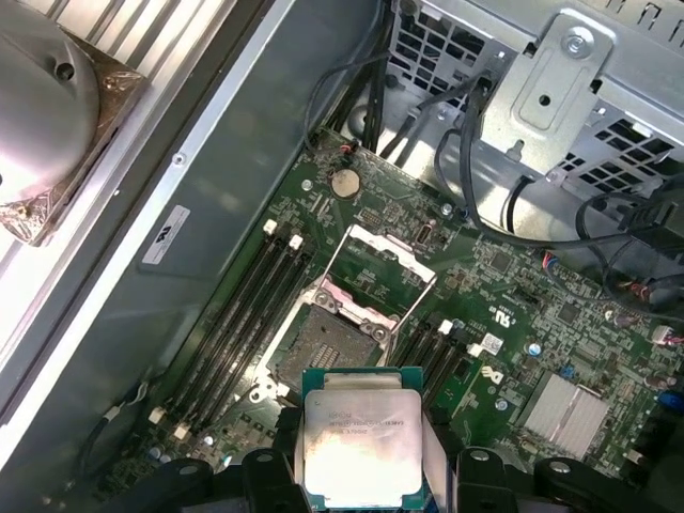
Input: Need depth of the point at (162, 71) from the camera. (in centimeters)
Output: In camera coordinates, the point at (162, 71) has a depth of 33 centimetres.
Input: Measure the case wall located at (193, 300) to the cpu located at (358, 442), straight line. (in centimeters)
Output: The estimated distance from the cpu located at (358, 442) to the case wall located at (193, 300) is 16 centimetres.
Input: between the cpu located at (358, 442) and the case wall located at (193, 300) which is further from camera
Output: Of the cpu located at (358, 442) and the case wall located at (193, 300), the one farther from the camera is the case wall.
